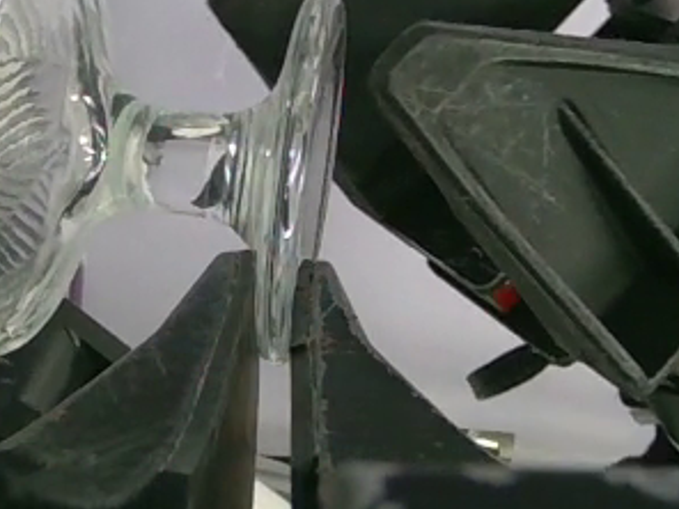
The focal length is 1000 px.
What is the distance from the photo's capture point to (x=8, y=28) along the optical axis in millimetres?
127

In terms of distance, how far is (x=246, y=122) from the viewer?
137 mm

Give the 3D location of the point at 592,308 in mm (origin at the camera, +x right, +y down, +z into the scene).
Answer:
(46, 9, 182)

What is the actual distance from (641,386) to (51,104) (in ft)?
0.38

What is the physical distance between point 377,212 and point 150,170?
97mm

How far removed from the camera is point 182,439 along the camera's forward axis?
82 millimetres

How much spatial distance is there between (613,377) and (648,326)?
12 mm

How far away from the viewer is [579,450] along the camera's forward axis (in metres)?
0.81

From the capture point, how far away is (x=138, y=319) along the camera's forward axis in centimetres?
77.5

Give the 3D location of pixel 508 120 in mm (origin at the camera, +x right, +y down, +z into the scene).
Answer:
(27, -22, 158)

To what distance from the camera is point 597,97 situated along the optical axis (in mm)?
166

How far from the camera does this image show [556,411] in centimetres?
79.3

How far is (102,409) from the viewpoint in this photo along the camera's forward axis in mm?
88

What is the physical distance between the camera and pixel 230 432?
0.301 ft

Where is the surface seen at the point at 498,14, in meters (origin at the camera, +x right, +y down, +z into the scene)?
(0.036, -0.055, 0.224)

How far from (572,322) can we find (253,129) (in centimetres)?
7.0

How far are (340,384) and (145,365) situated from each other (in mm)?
20
